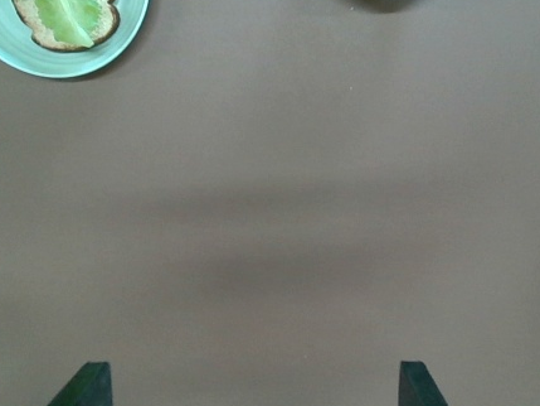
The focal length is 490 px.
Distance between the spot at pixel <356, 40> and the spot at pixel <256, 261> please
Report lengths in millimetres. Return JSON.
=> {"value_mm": 270}
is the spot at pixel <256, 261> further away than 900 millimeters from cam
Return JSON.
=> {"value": false}
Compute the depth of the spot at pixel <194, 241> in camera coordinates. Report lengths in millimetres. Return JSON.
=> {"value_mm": 566}
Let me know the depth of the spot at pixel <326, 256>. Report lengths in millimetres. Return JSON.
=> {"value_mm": 565}
